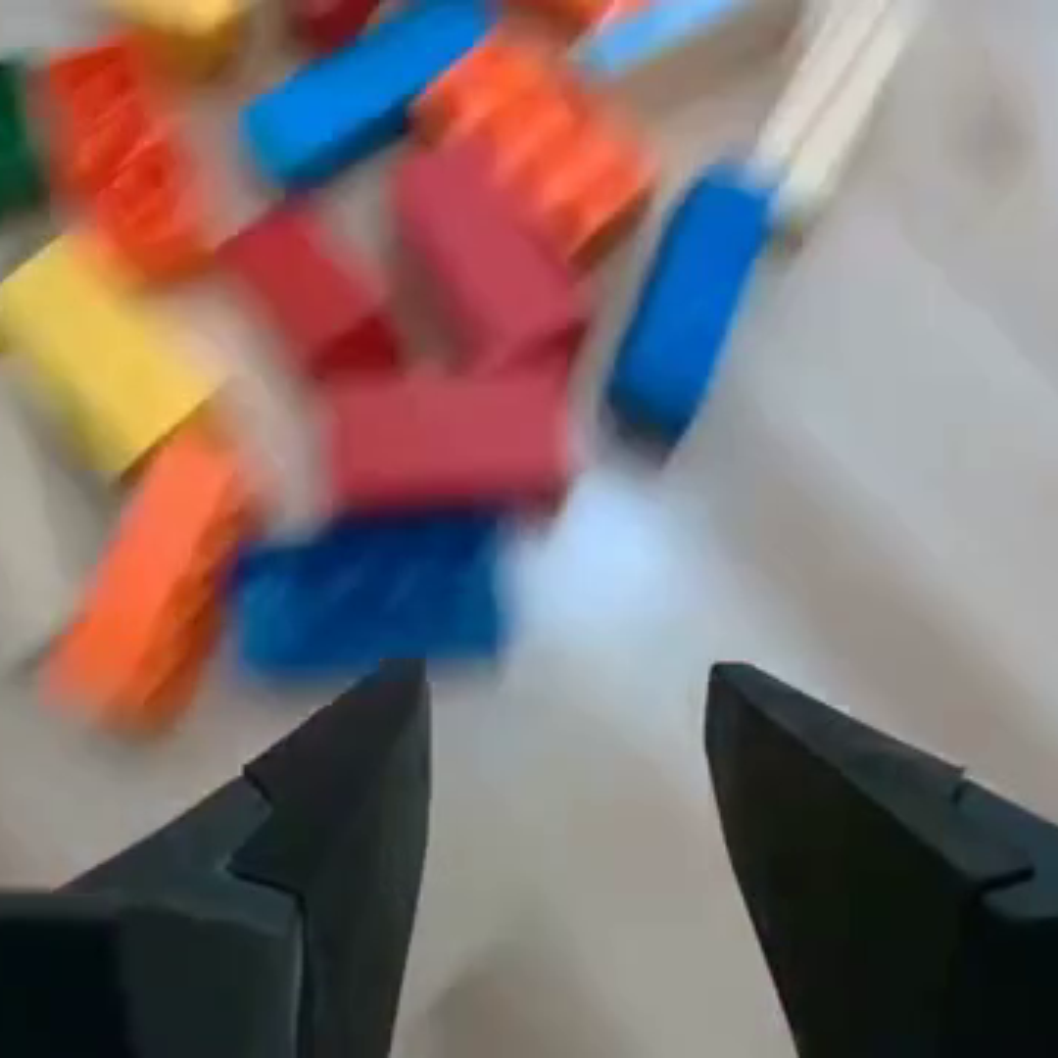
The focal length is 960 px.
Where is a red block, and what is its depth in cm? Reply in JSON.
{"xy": [327, 307], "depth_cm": 24.0}
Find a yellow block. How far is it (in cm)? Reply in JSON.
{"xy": [124, 377], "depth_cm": 22.7}
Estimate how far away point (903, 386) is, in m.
0.26
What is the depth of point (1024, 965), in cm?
5.5
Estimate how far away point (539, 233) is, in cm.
23.5
